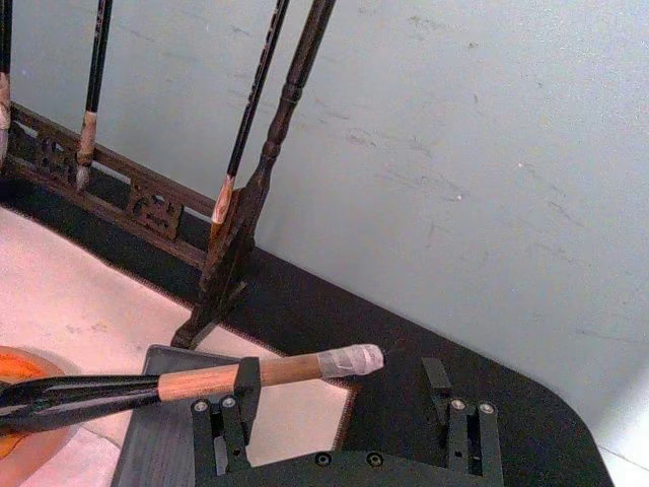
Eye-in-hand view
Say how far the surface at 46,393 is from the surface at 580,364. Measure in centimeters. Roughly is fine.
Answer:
About 49cm, straight-line.
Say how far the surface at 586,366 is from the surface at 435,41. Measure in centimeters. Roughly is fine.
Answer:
About 38cm, straight-line.
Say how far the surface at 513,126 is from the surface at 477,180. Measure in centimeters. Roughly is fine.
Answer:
About 6cm, straight-line.
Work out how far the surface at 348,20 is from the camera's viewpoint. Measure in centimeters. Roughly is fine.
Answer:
About 38cm from the camera.
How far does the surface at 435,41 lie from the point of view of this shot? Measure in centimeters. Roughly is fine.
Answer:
I'd say 37cm.
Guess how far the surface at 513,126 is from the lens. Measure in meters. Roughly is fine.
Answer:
It's about 0.38m away.
